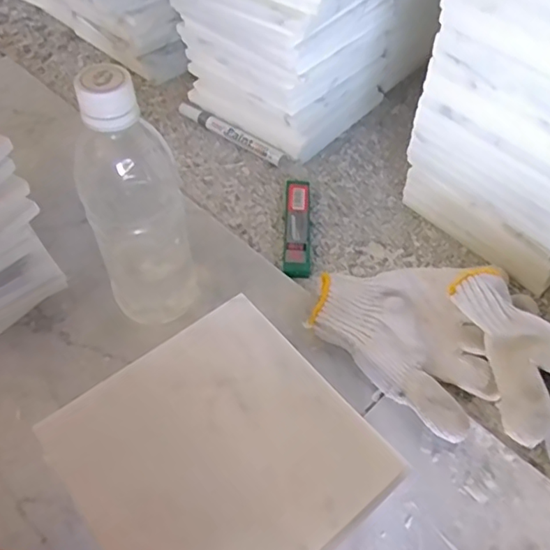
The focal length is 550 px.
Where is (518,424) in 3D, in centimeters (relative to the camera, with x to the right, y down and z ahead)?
(16.2, 9.9, 36.5)

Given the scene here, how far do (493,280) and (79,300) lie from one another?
33.5 centimetres

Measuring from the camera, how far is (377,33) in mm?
562

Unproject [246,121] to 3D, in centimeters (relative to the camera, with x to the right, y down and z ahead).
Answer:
(-3.0, -16.4, 58.9)

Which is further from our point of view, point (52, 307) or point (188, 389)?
point (52, 307)

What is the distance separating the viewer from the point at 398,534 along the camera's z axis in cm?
34.7

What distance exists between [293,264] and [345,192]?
0.377ft

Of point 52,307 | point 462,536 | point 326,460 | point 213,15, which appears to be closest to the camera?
point 326,460

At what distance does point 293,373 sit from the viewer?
0.339 meters

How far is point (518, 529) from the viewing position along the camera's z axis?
0.349 meters

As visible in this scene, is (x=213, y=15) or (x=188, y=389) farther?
(x=213, y=15)

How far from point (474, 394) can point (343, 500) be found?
165 mm

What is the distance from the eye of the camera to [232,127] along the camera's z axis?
1.946 feet

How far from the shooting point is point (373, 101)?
635 millimetres

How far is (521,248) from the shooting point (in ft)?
1.505

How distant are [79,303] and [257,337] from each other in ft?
0.601

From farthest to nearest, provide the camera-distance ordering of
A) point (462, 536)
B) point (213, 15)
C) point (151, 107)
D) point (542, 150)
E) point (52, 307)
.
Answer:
point (151, 107) → point (213, 15) → point (52, 307) → point (542, 150) → point (462, 536)

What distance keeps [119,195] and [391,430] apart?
0.245m

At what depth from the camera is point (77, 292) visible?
1.524 feet

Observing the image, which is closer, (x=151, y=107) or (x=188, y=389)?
(x=188, y=389)

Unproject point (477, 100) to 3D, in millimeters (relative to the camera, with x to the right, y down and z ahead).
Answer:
(151, -130, 411)

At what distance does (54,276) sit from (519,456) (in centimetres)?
37.0

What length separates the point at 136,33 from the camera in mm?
604
